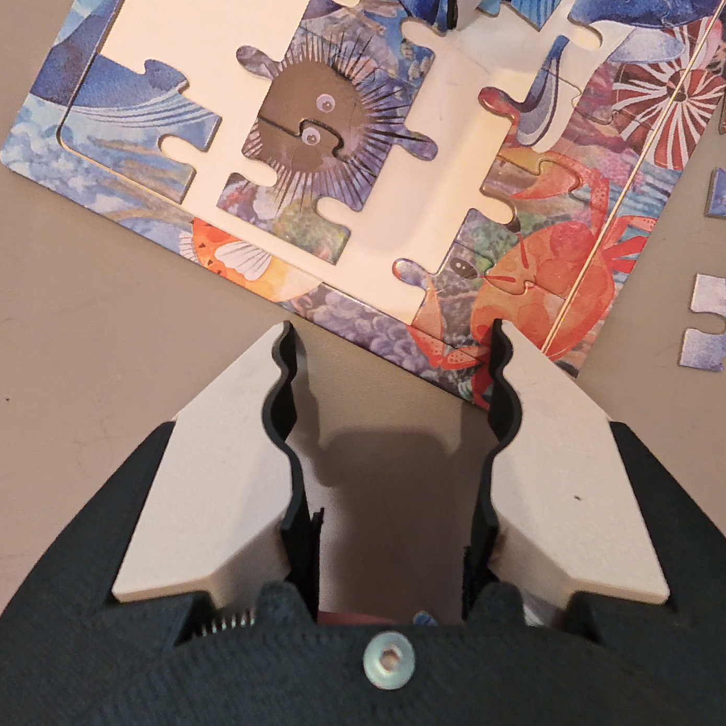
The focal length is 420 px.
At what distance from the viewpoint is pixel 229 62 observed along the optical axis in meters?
0.154

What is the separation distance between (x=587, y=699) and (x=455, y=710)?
1.5cm

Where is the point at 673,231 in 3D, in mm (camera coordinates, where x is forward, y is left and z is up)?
(148, -116, 48)

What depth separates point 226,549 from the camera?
6.7 centimetres

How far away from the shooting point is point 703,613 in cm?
5.3

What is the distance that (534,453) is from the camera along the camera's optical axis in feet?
0.262

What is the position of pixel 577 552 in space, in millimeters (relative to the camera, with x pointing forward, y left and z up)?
(62, -33, -29)

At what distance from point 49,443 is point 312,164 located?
0.138 meters

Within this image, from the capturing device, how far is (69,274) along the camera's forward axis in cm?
15.9

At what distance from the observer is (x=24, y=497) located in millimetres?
161

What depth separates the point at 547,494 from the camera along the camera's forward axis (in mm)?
71

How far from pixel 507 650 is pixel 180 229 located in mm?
157

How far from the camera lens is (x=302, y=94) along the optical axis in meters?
0.153

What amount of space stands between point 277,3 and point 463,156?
0.275 feet

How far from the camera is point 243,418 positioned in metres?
0.093

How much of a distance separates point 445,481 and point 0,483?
16.1cm

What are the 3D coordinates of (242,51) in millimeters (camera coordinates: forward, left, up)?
(153, 41, 109)

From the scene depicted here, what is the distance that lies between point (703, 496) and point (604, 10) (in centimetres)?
18.1
